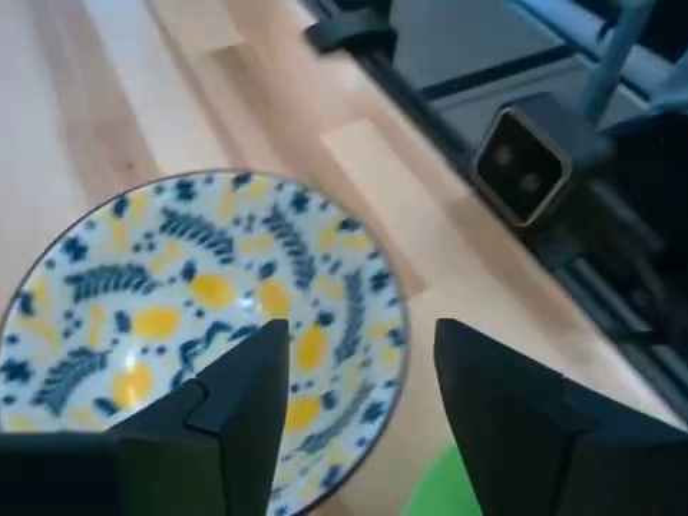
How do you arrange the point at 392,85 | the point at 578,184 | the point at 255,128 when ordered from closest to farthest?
the point at 578,184 < the point at 255,128 < the point at 392,85

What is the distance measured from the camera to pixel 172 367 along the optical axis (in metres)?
0.174

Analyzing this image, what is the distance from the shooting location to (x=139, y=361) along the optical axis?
171 millimetres

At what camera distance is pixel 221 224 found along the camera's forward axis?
0.590ft

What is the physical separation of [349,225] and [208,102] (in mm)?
160

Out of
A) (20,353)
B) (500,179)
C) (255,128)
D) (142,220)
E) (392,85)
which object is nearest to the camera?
(20,353)

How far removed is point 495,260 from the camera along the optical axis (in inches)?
8.88

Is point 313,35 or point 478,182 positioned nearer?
point 478,182

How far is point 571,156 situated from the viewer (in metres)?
0.192

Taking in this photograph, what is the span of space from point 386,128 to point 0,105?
22.4cm

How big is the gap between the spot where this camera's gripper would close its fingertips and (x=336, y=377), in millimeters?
61

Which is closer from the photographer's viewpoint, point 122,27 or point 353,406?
point 353,406

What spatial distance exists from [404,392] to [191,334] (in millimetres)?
88

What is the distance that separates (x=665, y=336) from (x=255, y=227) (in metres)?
0.184

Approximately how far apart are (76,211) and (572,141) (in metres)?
0.229

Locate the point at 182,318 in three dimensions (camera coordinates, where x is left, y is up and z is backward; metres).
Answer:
(0.065, -0.024, -0.183)

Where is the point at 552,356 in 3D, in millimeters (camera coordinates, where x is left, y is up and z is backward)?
(-88, -42, -200)

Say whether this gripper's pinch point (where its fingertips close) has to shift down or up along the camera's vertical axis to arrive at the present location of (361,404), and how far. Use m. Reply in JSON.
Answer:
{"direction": "down", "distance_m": 0.024}

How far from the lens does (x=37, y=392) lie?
0.132 m

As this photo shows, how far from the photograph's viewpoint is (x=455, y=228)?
234mm

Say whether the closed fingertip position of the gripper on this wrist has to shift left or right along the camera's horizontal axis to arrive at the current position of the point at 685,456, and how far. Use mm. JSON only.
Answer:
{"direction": "right", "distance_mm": 26}

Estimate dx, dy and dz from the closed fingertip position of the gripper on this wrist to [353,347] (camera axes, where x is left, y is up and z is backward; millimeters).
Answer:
(2, -11, -53)

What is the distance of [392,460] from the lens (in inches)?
6.77

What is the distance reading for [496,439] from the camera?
0.078 metres

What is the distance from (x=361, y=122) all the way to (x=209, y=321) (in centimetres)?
15.1

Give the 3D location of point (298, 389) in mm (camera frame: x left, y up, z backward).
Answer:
(17, -49, -172)

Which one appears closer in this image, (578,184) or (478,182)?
(578,184)
